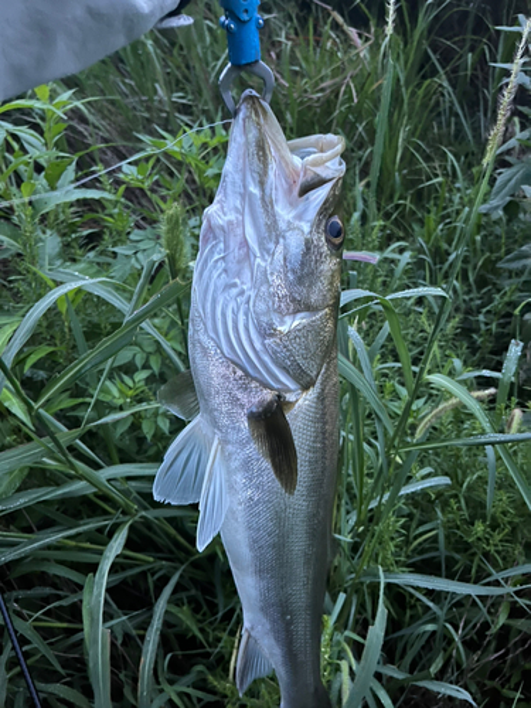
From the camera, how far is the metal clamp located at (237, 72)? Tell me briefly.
52.4 centimeters.
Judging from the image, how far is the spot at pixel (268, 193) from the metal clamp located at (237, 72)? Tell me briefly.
My estimate is 7.5 centimeters.
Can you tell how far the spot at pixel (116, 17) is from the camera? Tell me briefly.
The spot at pixel (116, 17) sits about 49.9 centimeters away.
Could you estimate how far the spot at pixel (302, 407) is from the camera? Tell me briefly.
I'd say 59.1 centimeters.
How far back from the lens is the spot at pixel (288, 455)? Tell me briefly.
Looks like 55.8 centimeters.
